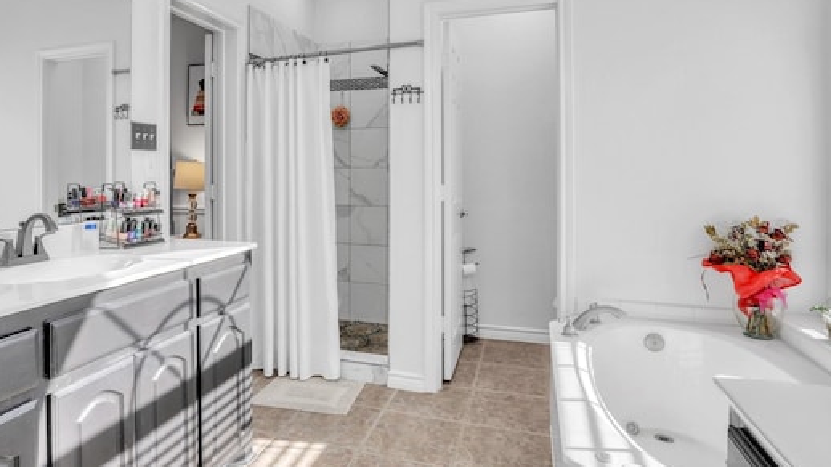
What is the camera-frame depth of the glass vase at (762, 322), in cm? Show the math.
Edges: (738, 311), (785, 311)
True size across the line of sight ≈ 20.8 cm
Size in pixels = 785 − 738 = 47 px
Focal length ≈ 520 px
Depth = focal length × true size ÷ size in pixels = 520 × 20.8 ÷ 47 = 230.1 cm
